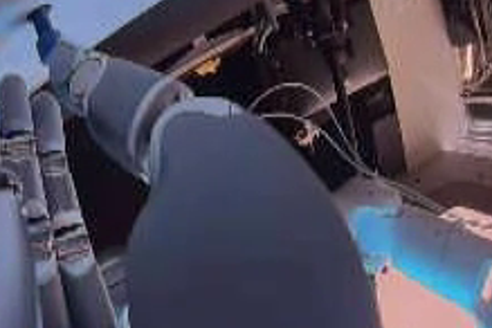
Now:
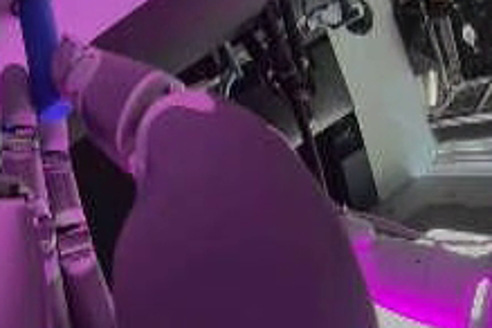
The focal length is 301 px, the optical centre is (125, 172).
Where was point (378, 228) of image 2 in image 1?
[404, 196]
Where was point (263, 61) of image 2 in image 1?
[301, 18]
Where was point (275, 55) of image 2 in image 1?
[314, 14]
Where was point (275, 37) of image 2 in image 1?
out of view
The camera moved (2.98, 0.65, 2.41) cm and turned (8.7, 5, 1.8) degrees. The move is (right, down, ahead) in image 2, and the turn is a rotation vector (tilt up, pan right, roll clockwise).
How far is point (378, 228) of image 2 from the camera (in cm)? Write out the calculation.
Same point in image 1: (404, 196)
Lens distortion: too large to triangulate
Estimated depth ~ 37.2 cm
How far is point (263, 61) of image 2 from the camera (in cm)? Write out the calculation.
Same point in image 1: (301, 18)
Lens distortion: too large to triangulate
Estimated depth ~ 57.2 cm
